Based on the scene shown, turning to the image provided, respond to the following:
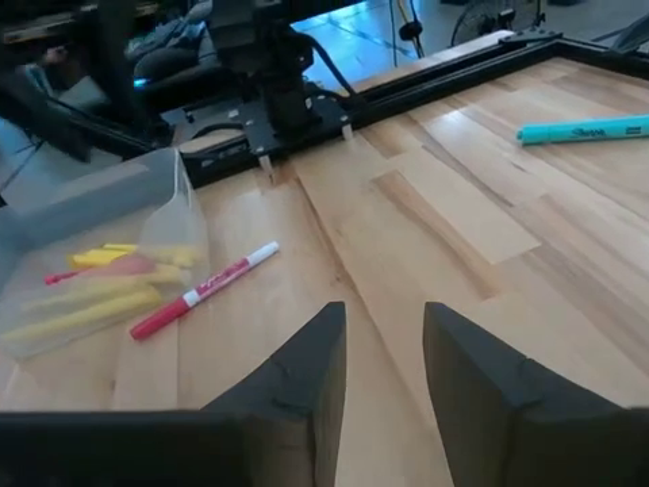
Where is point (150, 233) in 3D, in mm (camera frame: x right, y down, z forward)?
(-134, -8, 346)

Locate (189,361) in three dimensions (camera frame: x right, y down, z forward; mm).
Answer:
(-94, 83, 313)

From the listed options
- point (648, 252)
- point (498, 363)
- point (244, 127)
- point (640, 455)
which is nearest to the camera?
point (640, 455)

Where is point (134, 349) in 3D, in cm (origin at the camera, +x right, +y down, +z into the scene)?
(-14.4, 8.1, 34.1)

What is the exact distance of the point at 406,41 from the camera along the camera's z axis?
1.235 m

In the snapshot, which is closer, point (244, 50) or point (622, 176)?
point (622, 176)

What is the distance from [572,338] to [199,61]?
2.598ft

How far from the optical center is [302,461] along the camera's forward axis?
4.7 cm

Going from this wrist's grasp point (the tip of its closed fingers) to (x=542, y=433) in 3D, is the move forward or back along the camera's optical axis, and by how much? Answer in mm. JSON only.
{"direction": "back", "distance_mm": 54}

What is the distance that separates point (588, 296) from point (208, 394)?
246 millimetres

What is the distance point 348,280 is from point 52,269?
325 mm

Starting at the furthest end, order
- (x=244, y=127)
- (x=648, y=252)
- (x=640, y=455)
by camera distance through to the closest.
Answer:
(x=244, y=127)
(x=648, y=252)
(x=640, y=455)

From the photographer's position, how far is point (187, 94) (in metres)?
0.814

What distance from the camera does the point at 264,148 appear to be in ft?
1.726

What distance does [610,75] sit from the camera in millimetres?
486

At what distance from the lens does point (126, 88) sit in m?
0.279

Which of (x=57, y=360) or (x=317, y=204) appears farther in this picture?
(x=317, y=204)

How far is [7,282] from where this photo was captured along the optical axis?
17.02 inches

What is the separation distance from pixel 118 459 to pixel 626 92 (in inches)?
22.02

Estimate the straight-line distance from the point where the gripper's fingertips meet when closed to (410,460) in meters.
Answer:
0.141

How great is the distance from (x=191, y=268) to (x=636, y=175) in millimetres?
374

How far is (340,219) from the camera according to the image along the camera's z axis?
40.3 centimetres

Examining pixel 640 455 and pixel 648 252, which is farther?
pixel 648 252

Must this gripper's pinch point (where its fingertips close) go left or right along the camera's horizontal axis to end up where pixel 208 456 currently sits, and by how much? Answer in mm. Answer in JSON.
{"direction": "left", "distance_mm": 25}

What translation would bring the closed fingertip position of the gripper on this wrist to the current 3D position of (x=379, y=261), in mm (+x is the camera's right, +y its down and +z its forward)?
(27, -5, 234)

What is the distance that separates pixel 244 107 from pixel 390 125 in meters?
0.238

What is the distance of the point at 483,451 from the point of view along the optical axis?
0.071m
